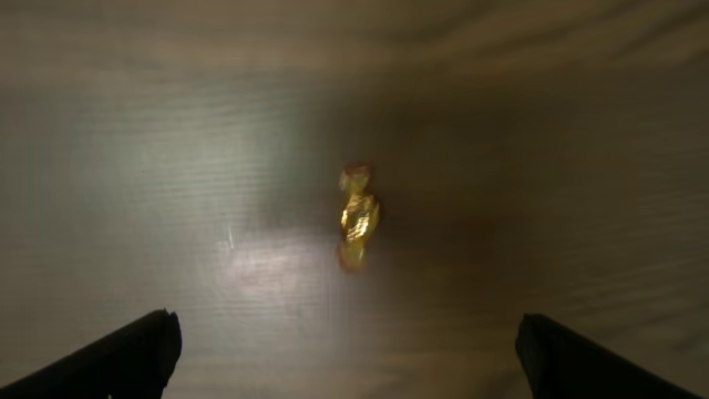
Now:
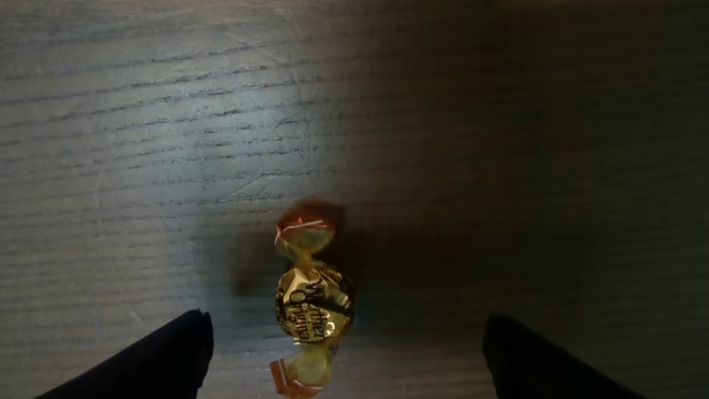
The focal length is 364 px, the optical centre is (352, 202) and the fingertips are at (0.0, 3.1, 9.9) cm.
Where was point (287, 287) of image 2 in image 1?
[346, 204]
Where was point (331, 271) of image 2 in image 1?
[368, 197]
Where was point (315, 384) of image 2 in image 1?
[356, 266]
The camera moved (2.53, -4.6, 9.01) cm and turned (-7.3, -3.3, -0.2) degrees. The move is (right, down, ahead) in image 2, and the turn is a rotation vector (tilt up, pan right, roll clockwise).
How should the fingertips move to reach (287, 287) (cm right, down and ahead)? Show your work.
In image 1: (346, 204)
Lens distortion: small
With the camera's turn undone = (346, 204) rotated by (7.3, 3.3, 0.2) degrees = (367, 157)
Shift in y = 157 - 287 = -130 px
Pixels from centre = 157 - 202 = -45 px
Depth = (focal length · move down - pixels from centre · move ahead) / shift = (364 · (-4.6) - (-45) · 9.01) / (-130) = (-1674.4 - (-405.45)) / (-130) = -1268.95 / (-130) = 9.8 cm
Right of the camera = (x - centre x) · depth / focal length = (287 - 352) · 9.8 / 364 = -1.8 cm
Down from the camera = (y - centre y) · depth / focal length = (287 - 202) · 9.8 / 364 = 2.3 cm
From the fingertips = (right, down, depth) - fingertips = (-1.8, 2.3, 9.8) - (0.0, 3.1, 9.9) = (-1.8, -0.8, -0.1) cm
Between the fingers? yes
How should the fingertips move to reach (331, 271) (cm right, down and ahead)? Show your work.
In image 1: (368, 197)
Lens distortion: small
With the camera's turn undone = (368, 197) rotated by (7.3, 3.3, 0.2) degrees = (389, 150)
Shift in y = 150 - 271 = -121 px
Pixels from centre = 150 - 202 = -52 px
Depth = (focal length · move down - pixels from centre · move ahead) / shift = (364 · (-4.6) - (-52) · 9.01) / (-121) = (-1674.4 - (-468.52)) / (-121) = -1205.88 / (-121) = 10.0 cm
Right of the camera = (x - centre x) · depth / focal length = (331 - 352) · 10.0 / 364 = -0.6 cm
Down from the camera = (y - centre y) · depth / focal length = (271 - 202) · 10.0 / 364 = 1.9 cm
From the fingertips = (right, down, depth) - fingertips = (-0.6, 1.9, 10.0) - (0.0, 3.1, 9.9) = (-0.6, -1.2, 0.1) cm
Between the fingers? maybe
